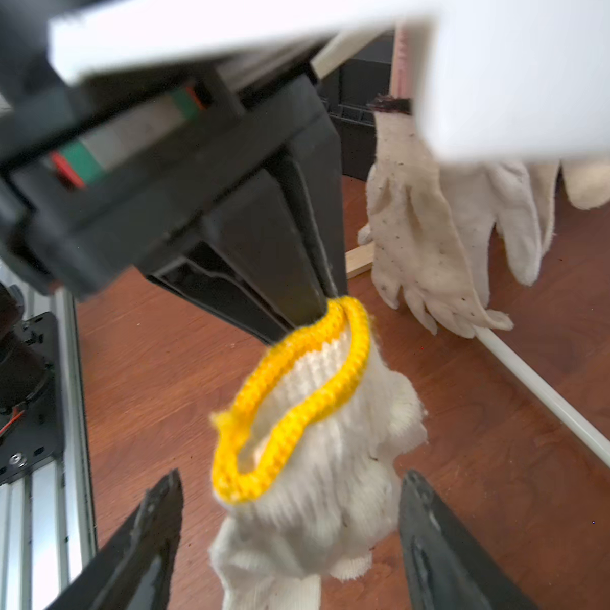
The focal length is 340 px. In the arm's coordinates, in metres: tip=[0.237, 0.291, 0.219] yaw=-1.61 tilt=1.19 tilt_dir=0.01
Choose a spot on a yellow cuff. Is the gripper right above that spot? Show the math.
Yellow cuff: pixel (297, 420)
Going straight down, the gripper lands at: (294, 493)
Offset right in the picture ≈ 0.004 m
Offset up in the picture ≈ 0.011 m
Picture right, in the arm's axes = (cos(yaw), sin(yaw)) = (cos(-1.61), sin(-1.61)) = (-0.039, -0.999)
Picture up, in the arm's axes = (-sin(yaw), cos(yaw)) = (0.999, -0.039)
Move = offset right · picture right + offset up · picture up = 0.004 · (-0.039, -0.999) + 0.011 · (0.999, -0.039) = (0.011, -0.004) m
New position = tip + move = (0.237, 0.291) + (0.011, -0.004) = (0.248, 0.287) m
Length of the move = √(0.011² + (-0.004)²) = 0.012 m
Lined up (within 0.02 m)? 0.012 < 0.02, so yes
